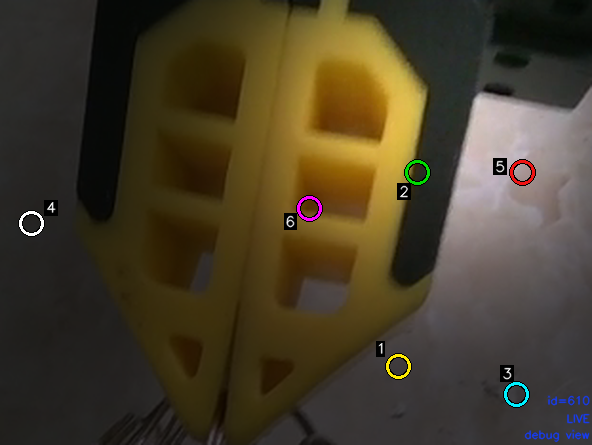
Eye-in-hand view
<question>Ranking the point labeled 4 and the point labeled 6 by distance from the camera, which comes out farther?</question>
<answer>the point labeled 4</answer>
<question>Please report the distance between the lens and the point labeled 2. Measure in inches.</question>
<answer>3.8 in</answer>
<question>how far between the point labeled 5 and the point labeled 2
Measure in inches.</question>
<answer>11.0 in</answer>
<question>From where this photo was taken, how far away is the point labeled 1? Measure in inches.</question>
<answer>11.7 in</answer>
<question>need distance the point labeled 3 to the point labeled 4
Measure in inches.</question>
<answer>9.1 in</answer>
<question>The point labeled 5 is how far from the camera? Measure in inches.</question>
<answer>14.1 in</answer>
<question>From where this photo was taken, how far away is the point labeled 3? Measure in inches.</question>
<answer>11.2 in</answer>
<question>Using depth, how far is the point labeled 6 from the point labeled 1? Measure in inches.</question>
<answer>7.9 in</answer>
